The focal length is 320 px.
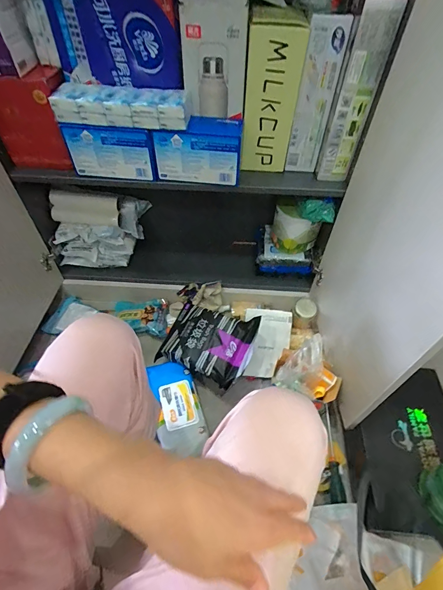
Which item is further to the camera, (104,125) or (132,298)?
(132,298)

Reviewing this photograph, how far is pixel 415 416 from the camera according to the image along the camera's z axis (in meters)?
0.71

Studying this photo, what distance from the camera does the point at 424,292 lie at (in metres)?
0.78

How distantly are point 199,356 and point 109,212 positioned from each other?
48.8cm

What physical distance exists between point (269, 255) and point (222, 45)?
0.51 metres

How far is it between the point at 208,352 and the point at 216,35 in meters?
0.65

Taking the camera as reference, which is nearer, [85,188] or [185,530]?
[185,530]

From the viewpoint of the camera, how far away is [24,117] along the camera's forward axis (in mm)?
644

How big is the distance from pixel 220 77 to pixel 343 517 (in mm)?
919

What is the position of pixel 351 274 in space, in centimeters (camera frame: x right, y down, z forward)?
(33.6, -5.3, 82.7)

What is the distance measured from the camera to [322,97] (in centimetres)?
64.7

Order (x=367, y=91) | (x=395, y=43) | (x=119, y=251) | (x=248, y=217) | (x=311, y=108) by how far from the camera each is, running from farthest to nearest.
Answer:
(x=248, y=217)
(x=119, y=251)
(x=311, y=108)
(x=367, y=91)
(x=395, y=43)

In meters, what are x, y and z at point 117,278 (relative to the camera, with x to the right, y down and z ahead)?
(-0.320, -0.051, 0.985)

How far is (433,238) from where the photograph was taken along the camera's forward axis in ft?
2.30

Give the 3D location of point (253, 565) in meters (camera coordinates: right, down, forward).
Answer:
(0.022, 0.185, 0.218)

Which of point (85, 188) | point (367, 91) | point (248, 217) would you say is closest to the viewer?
point (367, 91)

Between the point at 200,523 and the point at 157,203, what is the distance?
91.0 cm

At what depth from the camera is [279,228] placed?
88.9 centimetres

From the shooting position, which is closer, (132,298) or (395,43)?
(395,43)

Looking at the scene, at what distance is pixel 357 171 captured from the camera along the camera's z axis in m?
0.68

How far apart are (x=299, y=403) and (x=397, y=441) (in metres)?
0.44

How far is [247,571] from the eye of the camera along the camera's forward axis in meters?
0.22

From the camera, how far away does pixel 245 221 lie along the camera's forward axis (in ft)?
3.41
